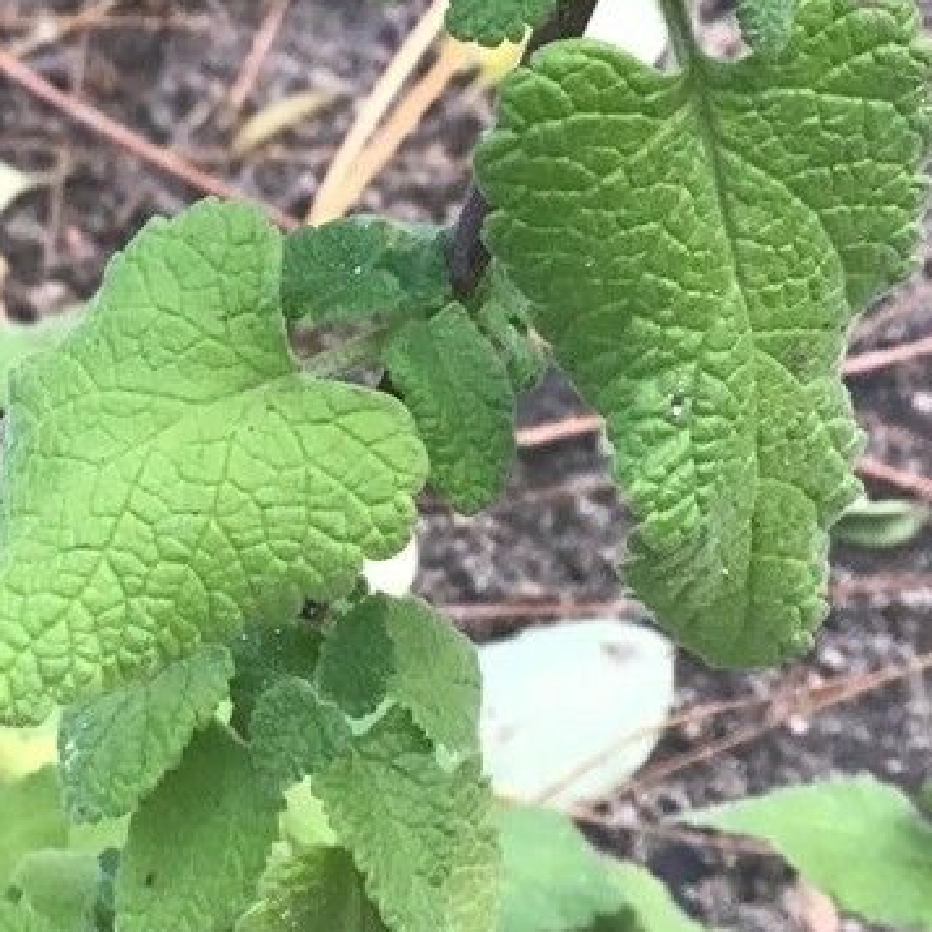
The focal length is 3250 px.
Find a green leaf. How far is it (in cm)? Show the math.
Pixel: (719, 288)
Edge pixels: (708, 659), (734, 63)
Size in the image = √((734 − 708)² + (659 − 63)²) = 597 px
True size ≈ 6.4 cm
Distance from the camera = focal length × true size ÷ size in the image = 3250 × 6.4 ÷ 597 = 34.8 cm
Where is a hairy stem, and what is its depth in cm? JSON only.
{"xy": [562, 27], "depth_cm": 36.7}
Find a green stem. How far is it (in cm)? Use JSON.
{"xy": [674, 3], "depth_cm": 35.1}
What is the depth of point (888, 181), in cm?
35.3
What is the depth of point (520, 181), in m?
0.346
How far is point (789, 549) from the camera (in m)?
0.360
